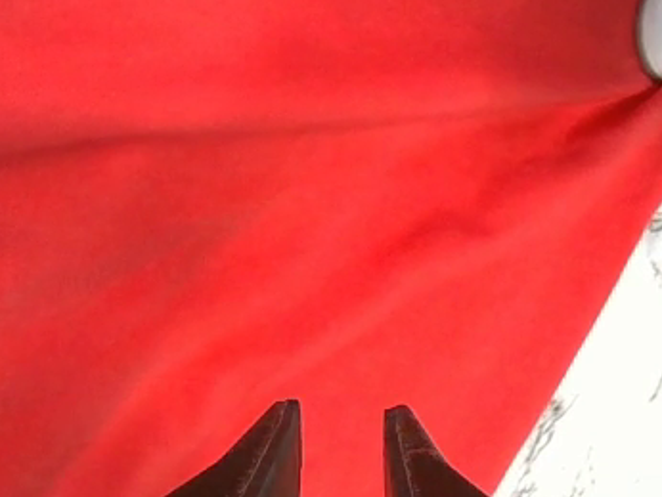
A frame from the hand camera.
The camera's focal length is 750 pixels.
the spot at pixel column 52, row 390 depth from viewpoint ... 18 centimetres
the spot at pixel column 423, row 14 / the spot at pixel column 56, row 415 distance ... 15 centimetres
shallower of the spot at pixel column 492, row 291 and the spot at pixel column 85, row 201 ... The spot at pixel column 85, row 201
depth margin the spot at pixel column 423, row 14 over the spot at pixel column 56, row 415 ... 4 centimetres
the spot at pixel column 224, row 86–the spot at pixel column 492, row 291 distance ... 12 centimetres
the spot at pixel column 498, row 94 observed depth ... 24 centimetres
